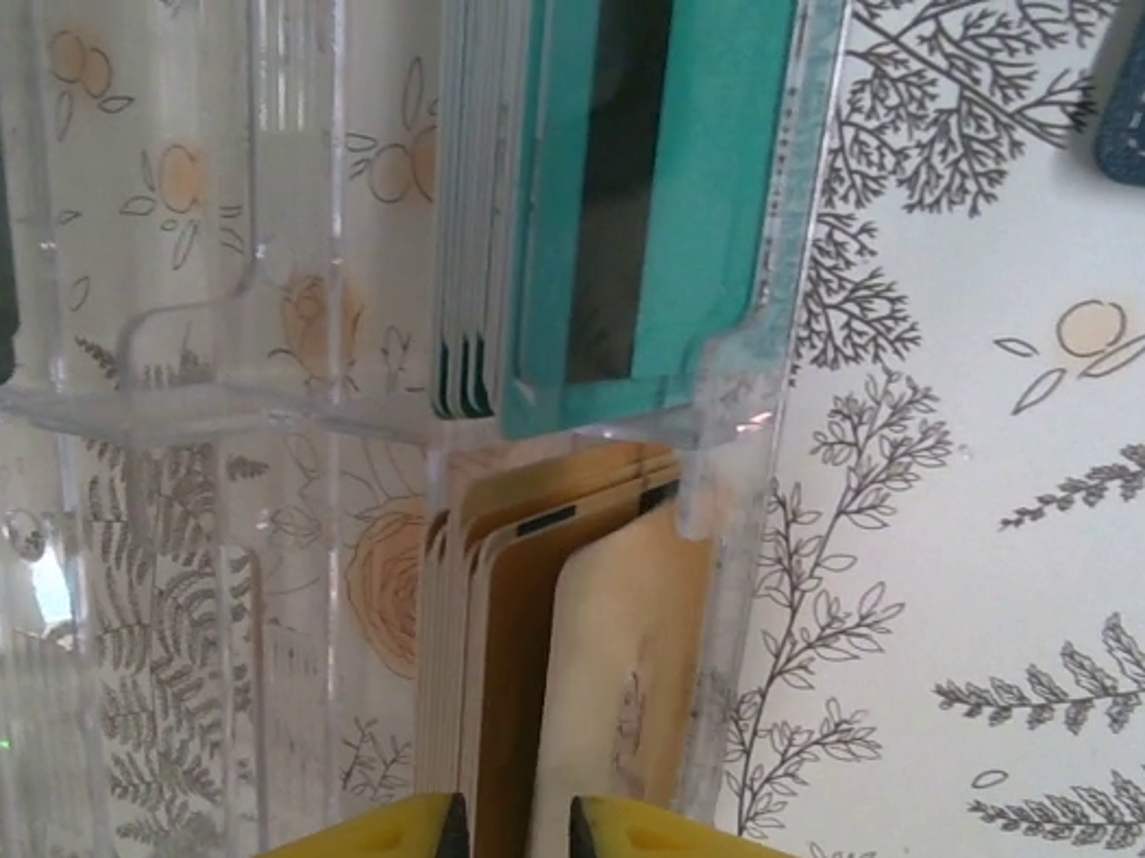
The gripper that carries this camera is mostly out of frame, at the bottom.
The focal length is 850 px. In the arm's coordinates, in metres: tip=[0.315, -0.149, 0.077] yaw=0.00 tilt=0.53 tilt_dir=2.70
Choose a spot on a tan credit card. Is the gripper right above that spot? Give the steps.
Tan credit card: at (636, 654)
Going straight down, the gripper lands at: (589, 752)
Offset right in the image: about 0.003 m
Offset up in the image: about 0.010 m
Image right, in the arm's axes = (cos(yaw), sin(yaw)) = (cos(0.00), sin(0.00)) = (1.000, 0.000)
Image up, in the arm's axes = (-sin(yaw), cos(yaw)) = (0.000, 1.000)
Move = offset right * image right + offset up * image up = 0.003 * (1.000, 0.000) + 0.010 * (0.000, 1.000) = (0.003, 0.010) m
New position = tip + move = (0.315, -0.149) + (0.003, 0.010) = (0.318, -0.139) m
Length of the move = sqrt(0.003^2 + 0.010^2) = 0.010 m
Lined up (within 0.02 m)? 0.010 < 0.02, so yes
